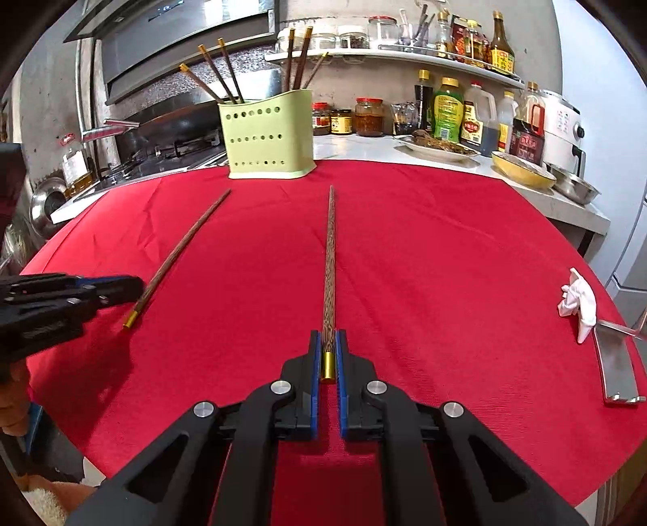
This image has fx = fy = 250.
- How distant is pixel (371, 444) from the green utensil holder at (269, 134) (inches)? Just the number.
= 14.5
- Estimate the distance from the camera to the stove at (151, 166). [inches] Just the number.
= 23.6
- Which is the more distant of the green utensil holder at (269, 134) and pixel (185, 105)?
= pixel (185, 105)
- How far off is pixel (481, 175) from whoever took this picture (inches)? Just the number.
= 15.2
